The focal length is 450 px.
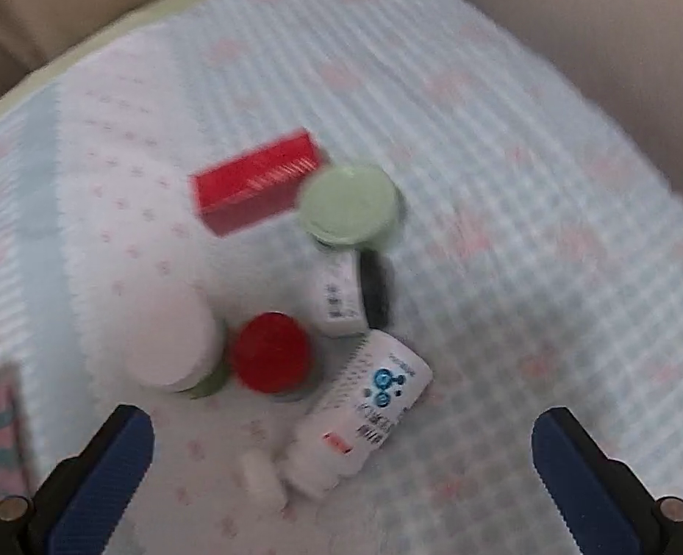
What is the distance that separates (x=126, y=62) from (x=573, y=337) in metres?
0.575

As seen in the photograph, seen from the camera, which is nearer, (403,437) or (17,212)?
(403,437)

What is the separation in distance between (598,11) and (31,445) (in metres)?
0.769

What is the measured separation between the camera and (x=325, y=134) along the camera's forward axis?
1.246 feet

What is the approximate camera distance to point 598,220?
30.2 centimetres

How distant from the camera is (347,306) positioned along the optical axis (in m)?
0.268

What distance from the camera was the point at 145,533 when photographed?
271mm

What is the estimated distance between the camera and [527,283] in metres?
0.295

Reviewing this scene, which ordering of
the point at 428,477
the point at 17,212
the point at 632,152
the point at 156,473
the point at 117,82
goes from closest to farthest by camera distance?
the point at 428,477, the point at 156,473, the point at 632,152, the point at 17,212, the point at 117,82

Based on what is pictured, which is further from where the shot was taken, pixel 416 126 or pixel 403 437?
pixel 416 126

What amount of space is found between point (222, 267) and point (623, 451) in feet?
1.051

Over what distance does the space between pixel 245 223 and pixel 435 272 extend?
15.3 centimetres

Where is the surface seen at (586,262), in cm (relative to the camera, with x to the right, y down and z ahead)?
(17.6, -1.1, 29.1)

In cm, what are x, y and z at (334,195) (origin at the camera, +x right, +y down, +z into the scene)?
(-0.5, -5.6, 30.8)

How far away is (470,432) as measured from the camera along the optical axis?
26.3 cm

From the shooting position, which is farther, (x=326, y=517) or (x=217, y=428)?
(x=217, y=428)

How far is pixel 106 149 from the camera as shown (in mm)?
426

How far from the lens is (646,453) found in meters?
0.229

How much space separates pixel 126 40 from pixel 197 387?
1.621ft

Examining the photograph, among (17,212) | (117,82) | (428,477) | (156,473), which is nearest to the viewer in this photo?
(428,477)

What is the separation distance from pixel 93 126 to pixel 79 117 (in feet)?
0.128

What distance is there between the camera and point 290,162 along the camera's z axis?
1.078 feet

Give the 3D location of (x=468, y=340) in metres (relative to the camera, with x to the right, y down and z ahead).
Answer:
(0.084, 0.042, 0.288)
